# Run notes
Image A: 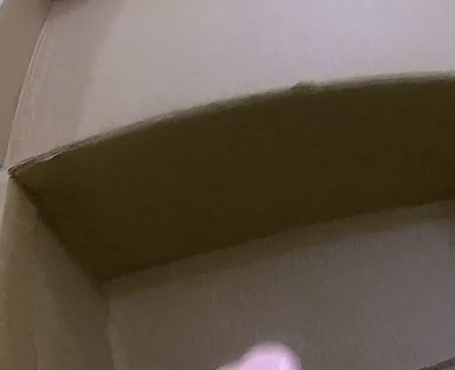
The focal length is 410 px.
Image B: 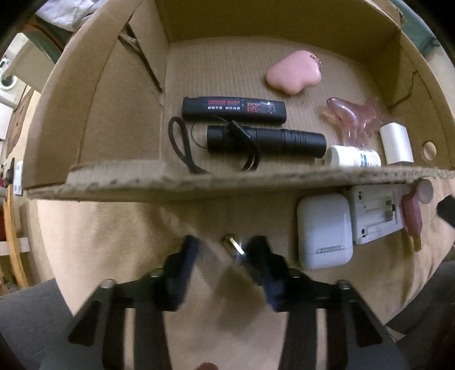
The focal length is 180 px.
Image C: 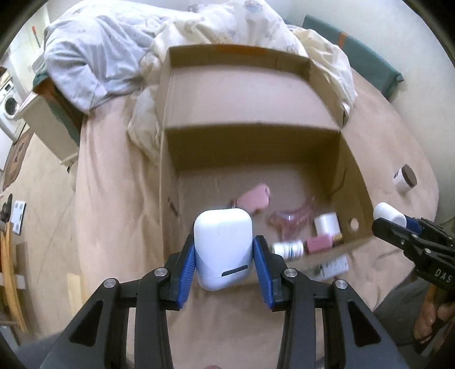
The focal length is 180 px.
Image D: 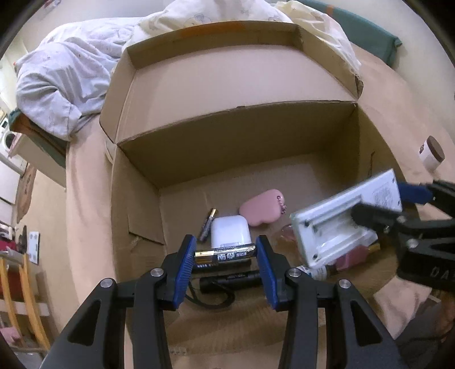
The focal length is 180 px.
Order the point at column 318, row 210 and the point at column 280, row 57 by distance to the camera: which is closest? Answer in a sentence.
Looking at the point at column 318, row 210 and the point at column 280, row 57, the camera sits closer to the point at column 318, row 210.
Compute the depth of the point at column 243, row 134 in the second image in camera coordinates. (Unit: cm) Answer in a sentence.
Along the camera's viewing axis, the point at column 243, row 134 in the second image is 10.4 cm out.
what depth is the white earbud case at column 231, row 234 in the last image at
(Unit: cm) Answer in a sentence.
The range from the camera to the white earbud case at column 231, row 234 in the last image is 18.1 cm.
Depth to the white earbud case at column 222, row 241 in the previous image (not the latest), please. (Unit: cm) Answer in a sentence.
The camera's distance to the white earbud case at column 222, row 241 in the previous image (not the latest) comes out to 10.3 cm.
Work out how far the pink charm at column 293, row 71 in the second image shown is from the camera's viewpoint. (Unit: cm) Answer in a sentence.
The pink charm at column 293, row 71 in the second image shown lies at roughly 11.4 cm from the camera.
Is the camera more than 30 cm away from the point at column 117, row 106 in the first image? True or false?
False.
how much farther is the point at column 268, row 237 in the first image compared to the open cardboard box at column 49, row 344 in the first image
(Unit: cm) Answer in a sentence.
The depth gap between the open cardboard box at column 49, row 344 in the first image and the farther point at column 268, row 237 in the first image is 9.2 cm.
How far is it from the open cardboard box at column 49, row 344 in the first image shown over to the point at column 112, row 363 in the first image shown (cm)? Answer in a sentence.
The distance from the open cardboard box at column 49, row 344 in the first image shown to the point at column 112, row 363 in the first image shown is 6.6 cm.
